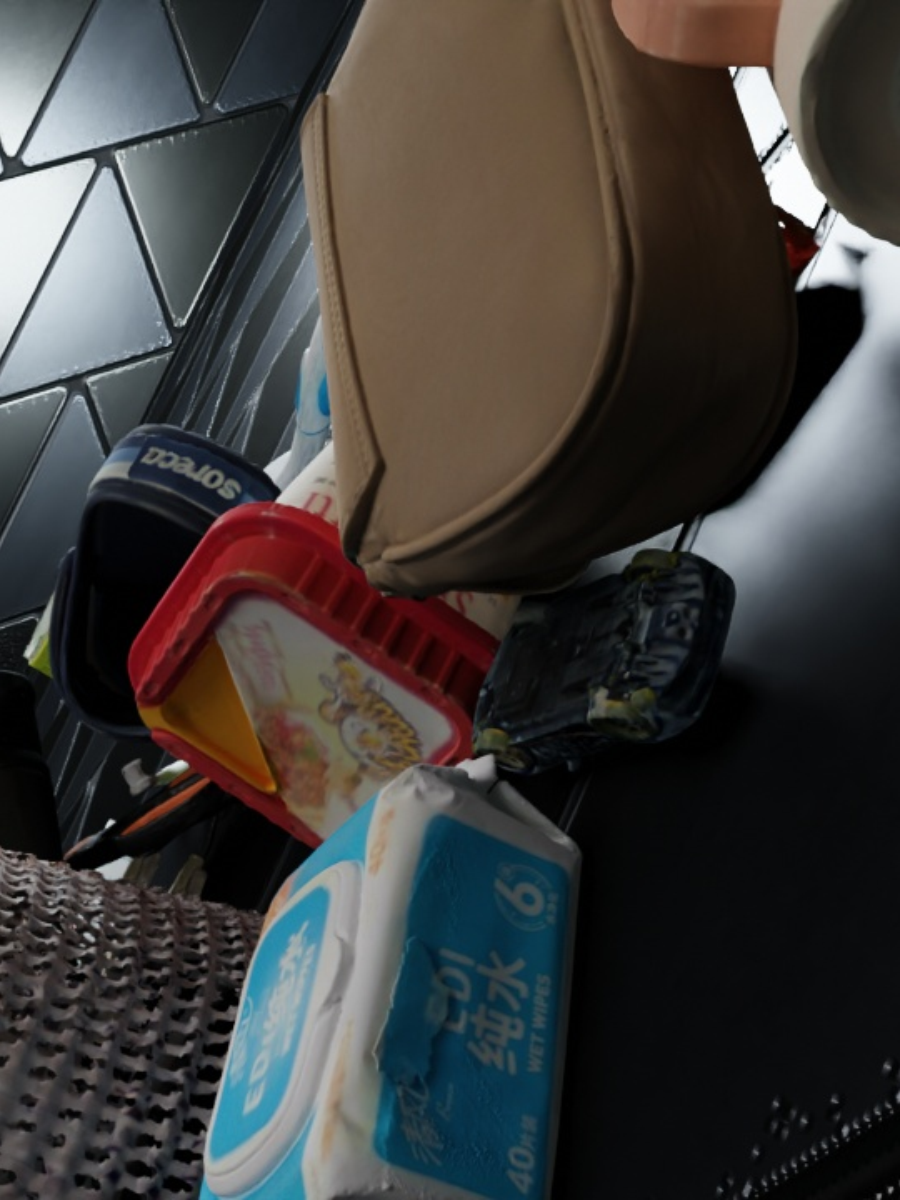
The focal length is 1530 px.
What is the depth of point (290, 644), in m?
0.469
